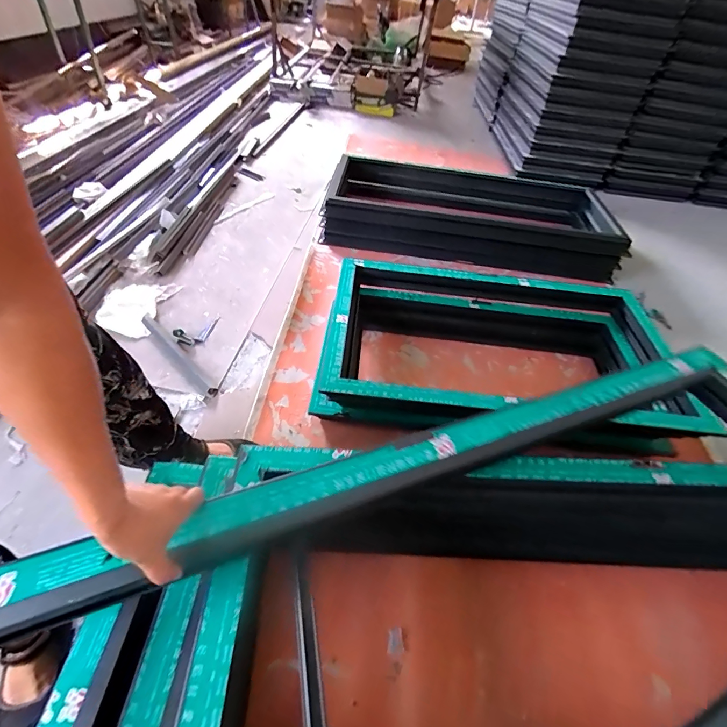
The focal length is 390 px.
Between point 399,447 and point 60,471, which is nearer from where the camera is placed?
point 60,471

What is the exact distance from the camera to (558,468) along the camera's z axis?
0.655m

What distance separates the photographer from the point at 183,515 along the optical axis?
45.6 cm

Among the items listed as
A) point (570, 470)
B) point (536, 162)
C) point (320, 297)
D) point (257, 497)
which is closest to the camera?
point (257, 497)

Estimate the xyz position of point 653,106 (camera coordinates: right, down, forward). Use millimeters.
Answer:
(1507, -1333, 2007)

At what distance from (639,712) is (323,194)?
2.117 metres

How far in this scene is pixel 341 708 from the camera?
65.3 centimetres

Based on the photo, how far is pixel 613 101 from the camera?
204.3cm

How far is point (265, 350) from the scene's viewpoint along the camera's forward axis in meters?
1.239

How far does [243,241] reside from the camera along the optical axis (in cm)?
170.0

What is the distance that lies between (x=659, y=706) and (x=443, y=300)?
104.2cm

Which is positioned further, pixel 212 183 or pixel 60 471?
pixel 212 183

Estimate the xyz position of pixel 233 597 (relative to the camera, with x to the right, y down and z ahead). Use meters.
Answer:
(-0.164, 0.295, 0.487)

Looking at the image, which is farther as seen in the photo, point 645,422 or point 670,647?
point 645,422

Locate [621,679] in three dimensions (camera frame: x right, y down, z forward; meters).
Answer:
(0.469, 0.575, 0.703)

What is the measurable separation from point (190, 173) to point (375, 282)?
1.307 m

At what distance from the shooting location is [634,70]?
1.900 metres

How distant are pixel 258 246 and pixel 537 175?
1868 millimetres

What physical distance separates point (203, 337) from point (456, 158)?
211.4 cm

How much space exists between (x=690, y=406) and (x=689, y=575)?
0.375m

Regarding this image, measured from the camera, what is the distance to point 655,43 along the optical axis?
1.797 m

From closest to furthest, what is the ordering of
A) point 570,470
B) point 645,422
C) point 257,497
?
1. point 257,497
2. point 570,470
3. point 645,422

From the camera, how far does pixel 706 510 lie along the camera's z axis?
0.732 meters
